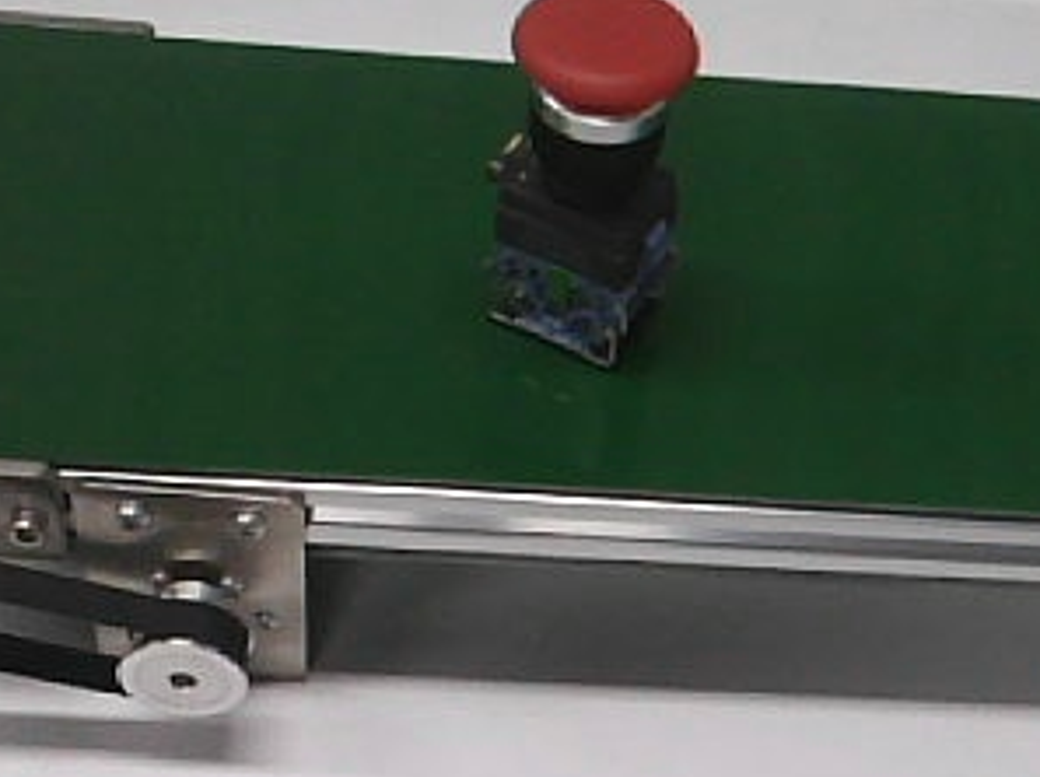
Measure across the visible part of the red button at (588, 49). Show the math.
Real size ≈ 3.7 cm
Endpoints: (516, 49), (698, 49)
Size in the image = 698 − 516 = 182 px
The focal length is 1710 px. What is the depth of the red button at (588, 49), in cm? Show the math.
Depth = focal length × real size ÷ size in the image = 1710 × 3.7 ÷ 182 = 34.8 cm
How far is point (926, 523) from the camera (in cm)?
37.7
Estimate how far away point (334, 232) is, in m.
0.41
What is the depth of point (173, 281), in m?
0.40
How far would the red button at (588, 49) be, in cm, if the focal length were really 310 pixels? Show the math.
Depth = focal length × real size ÷ size in the image = 310 × 3.7 ÷ 182 = 6.3 cm
